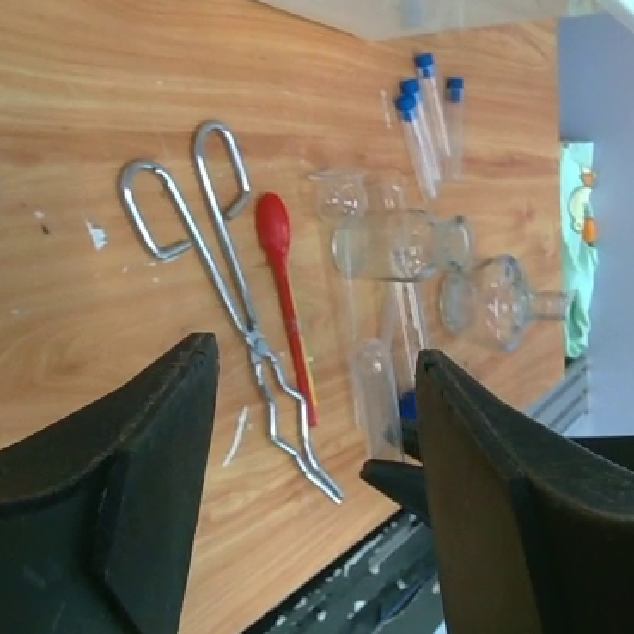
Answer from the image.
If x increases rightward in the image, is the image x of the blue lid at (426, 64) minus the image x of the metal tweezers at (243, 313) negative or positive?

positive

Of left or right, which half of the picture lacks the blue lid at (426, 64)?

left

If rows were numbered upward starting from the bottom edge, which of the blue lid at (426, 64) or the metal tweezers at (243, 313) would be in a lower-numbered row?

the metal tweezers

Using screen coordinates where y increases downward, is the dy needed to move a cursor from the metal tweezers at (243, 313) to the blue lid at (426, 64) negative or positive?

negative

